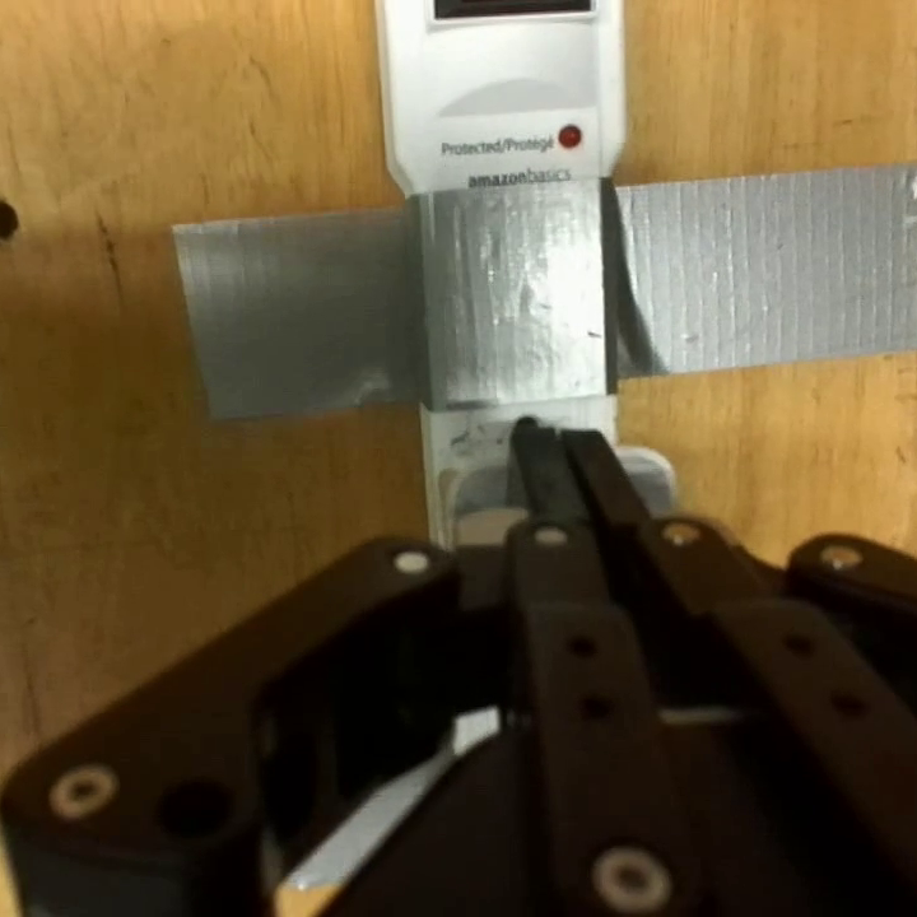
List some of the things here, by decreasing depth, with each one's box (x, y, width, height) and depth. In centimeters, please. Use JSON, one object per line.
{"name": "silver duct tape", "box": [173, 211, 247, 208], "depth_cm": 23.0}
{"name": "silver duct tape", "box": [408, 182, 205, 228], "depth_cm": 20.6}
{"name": "white power strip", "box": [377, 0, 250, 196], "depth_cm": 19.6}

